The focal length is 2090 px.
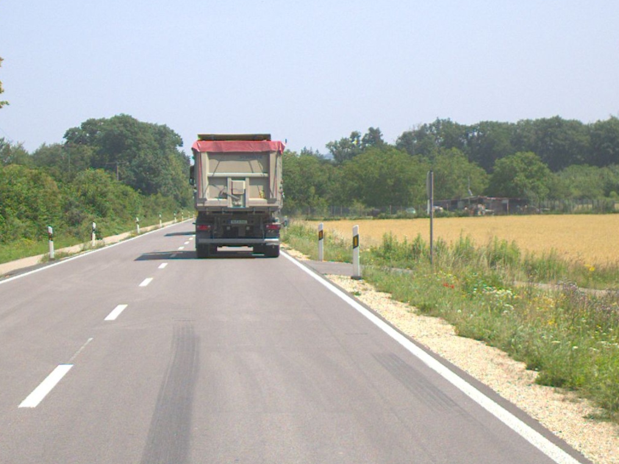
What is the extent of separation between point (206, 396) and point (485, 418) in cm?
253

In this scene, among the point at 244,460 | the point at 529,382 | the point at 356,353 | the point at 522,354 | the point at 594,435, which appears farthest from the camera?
the point at 522,354

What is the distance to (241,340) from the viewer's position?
23.4 metres

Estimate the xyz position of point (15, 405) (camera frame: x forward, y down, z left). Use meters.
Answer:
(15.88, 1.32, 2.24)

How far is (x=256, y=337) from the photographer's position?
2402 cm

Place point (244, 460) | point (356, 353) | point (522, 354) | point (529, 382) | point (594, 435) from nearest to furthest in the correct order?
point (244, 460), point (594, 435), point (529, 382), point (356, 353), point (522, 354)

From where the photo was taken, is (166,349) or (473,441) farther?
(166,349)

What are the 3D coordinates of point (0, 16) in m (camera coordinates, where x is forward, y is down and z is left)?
(74.65, -7.68, 11.06)

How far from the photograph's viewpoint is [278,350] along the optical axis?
21.7 metres

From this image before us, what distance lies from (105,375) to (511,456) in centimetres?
650

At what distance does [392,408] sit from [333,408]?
0.44 m

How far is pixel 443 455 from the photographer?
42.3 ft

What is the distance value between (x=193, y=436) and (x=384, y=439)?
127cm

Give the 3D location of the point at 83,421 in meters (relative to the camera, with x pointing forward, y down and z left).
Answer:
(14.64, 1.32, 1.59)

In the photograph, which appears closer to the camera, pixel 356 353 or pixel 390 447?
pixel 390 447

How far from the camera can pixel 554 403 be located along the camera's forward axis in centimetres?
1662

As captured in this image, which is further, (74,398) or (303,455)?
(74,398)

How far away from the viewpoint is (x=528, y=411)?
15615 millimetres

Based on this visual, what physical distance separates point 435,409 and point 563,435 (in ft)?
5.65

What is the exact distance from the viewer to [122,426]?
14295 millimetres

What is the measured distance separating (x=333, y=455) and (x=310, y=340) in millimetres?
10697

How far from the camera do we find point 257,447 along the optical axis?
13201 mm

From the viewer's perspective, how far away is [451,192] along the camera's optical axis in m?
46.3
